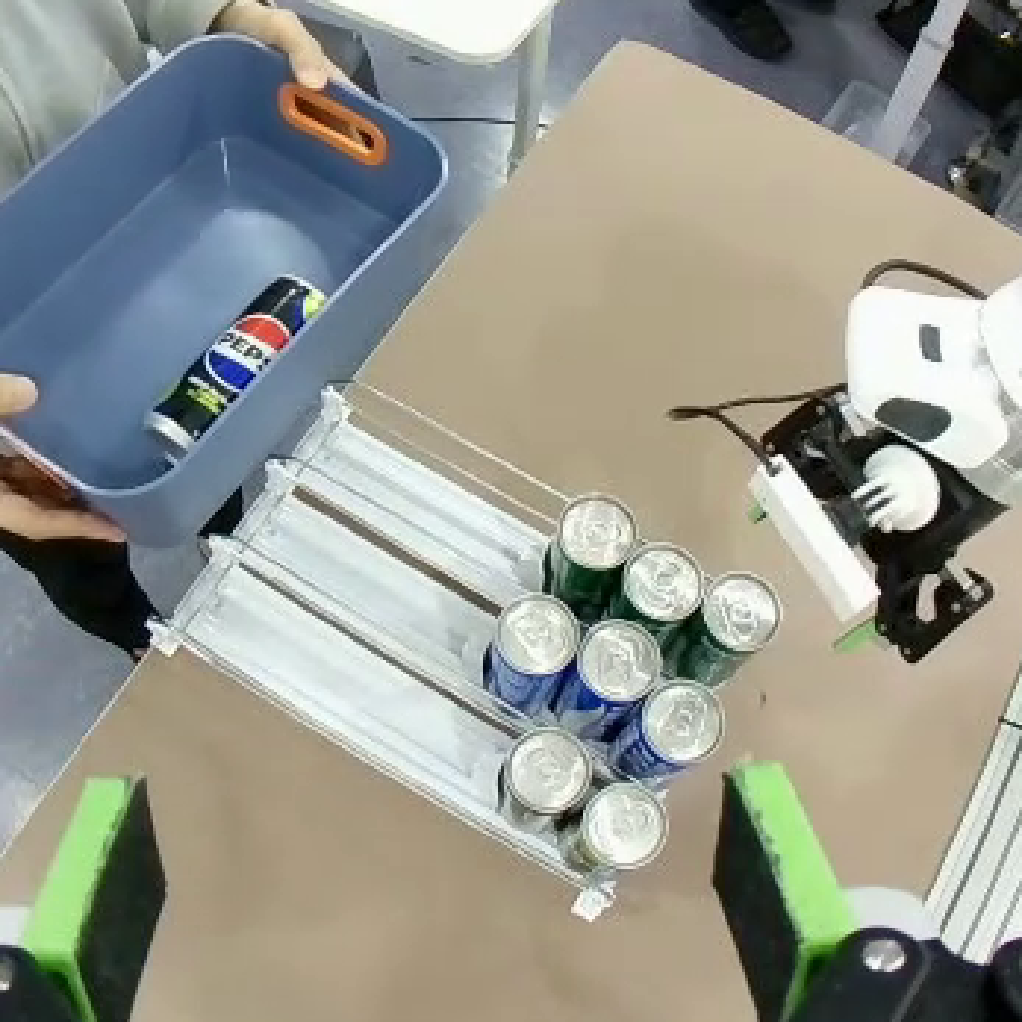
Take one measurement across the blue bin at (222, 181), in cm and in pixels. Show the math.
Real size ~ 29.4 cm
Edge pixels: (18, 444), (363, 98)
Apparent size = sqrt((363 - 18)**2 + (444 - 98)**2) = 489 px
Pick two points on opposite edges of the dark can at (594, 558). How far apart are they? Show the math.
Real size ~ 4.8 cm
Edge pixels: (551, 541), (622, 569)
Apparent size = sqrt((622 - 551)**2 + (569 - 541)**2) = 76 px
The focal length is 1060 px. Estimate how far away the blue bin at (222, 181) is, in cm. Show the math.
Depth = focal length * real size / apparent size = 1060 * 29.4 / 489 = 63.7 cm
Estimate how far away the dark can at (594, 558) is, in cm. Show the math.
Depth = focal length * real size / apparent size = 1060 * 4.8 / 76 = 66.9 cm
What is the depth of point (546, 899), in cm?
69.8
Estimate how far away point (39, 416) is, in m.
0.597
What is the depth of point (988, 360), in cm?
40.7
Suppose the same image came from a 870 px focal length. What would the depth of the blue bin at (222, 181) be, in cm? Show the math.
Depth = focal length * real size / apparent size = 870 * 29.4 / 489 = 52.3 cm
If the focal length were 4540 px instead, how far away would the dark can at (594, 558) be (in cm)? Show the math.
Depth = focal length * real size / apparent size = 4540 * 4.8 / 76 = 286.7 cm
